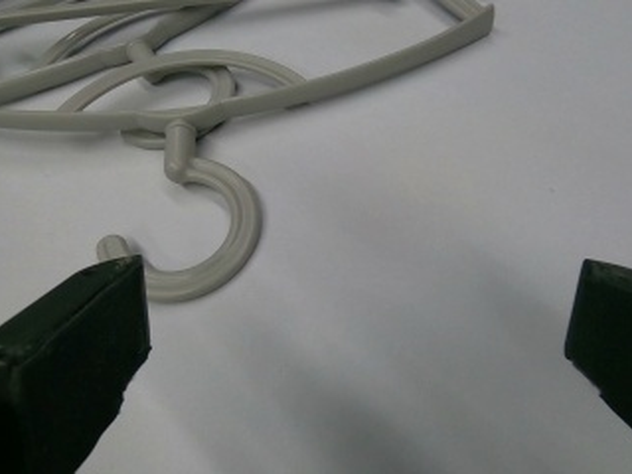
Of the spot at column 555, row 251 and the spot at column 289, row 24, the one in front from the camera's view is the spot at column 555, row 251.
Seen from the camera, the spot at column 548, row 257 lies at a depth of fifteen centimetres.
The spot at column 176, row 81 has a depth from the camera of twenty-three centimetres.
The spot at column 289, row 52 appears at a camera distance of twenty-four centimetres.
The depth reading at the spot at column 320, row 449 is thirteen centimetres.
